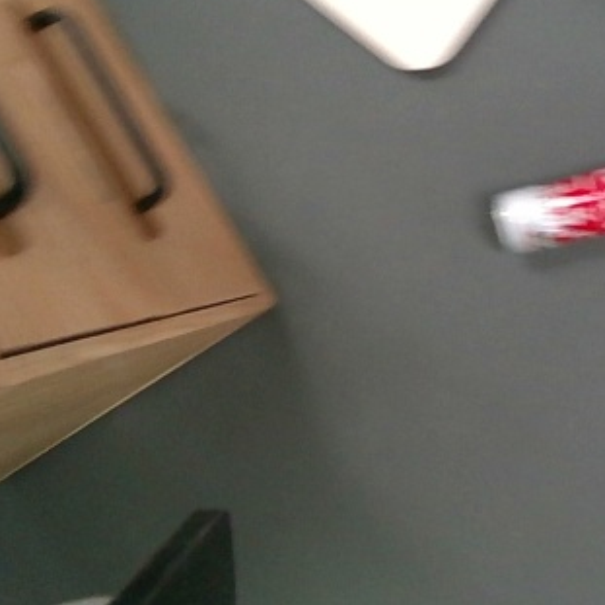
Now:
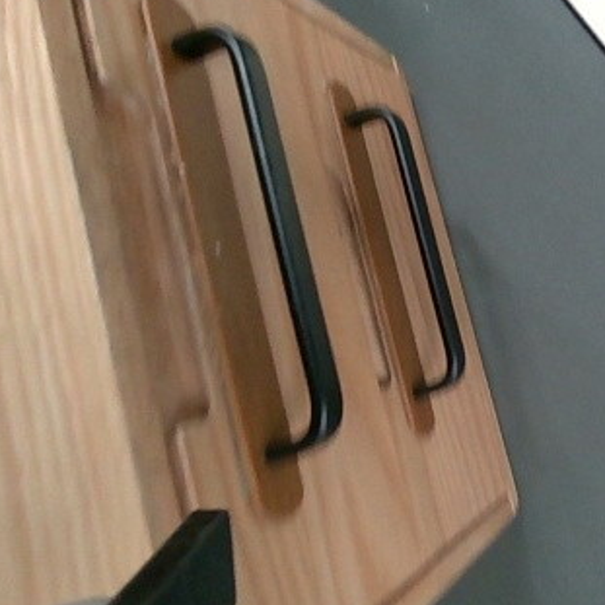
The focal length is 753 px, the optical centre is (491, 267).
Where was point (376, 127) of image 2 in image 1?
[58, 31]
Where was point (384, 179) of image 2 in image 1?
[75, 68]
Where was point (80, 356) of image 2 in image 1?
out of view
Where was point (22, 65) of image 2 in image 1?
out of view
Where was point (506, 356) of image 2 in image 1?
[236, 195]
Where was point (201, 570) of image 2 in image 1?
on the gripper
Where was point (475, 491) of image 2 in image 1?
[219, 281]
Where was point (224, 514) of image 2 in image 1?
on the gripper
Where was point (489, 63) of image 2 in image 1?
out of view
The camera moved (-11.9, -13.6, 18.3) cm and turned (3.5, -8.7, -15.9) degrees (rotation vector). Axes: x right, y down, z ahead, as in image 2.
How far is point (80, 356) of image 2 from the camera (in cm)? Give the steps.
In image 1: out of view, so can't triangulate
Depth ~ 23.0 cm
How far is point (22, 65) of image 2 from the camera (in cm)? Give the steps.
In image 1: out of view, so can't triangulate
Depth ~ 23.7 cm
